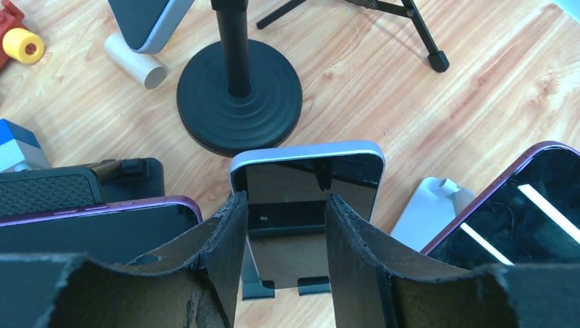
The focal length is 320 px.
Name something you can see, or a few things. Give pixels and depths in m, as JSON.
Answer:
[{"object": "low black phone stand", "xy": [260, 287], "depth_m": 0.238}, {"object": "silver-edged phone", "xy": [306, 176], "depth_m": 0.138}]

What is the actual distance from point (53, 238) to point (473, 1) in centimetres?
42.9

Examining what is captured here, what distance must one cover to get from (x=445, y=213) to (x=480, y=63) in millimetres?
169

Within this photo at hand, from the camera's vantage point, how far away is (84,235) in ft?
0.502

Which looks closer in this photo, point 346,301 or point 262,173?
point 346,301

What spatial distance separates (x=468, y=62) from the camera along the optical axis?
1.066ft

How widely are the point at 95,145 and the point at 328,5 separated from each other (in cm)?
26.2

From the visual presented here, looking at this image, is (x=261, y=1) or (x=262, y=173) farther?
(x=261, y=1)

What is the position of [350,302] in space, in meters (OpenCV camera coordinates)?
(0.017, 0.039, 0.089)

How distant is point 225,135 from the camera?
267 millimetres

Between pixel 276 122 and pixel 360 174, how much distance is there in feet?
0.491

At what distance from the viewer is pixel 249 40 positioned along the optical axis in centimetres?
28.9

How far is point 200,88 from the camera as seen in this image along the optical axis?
272 millimetres

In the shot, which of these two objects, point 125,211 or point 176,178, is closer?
point 125,211

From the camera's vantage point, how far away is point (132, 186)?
26.0 centimetres

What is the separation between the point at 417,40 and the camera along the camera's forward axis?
32.5cm

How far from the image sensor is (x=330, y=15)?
0.323 m

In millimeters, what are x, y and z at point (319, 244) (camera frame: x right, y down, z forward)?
(18, 48, 190)
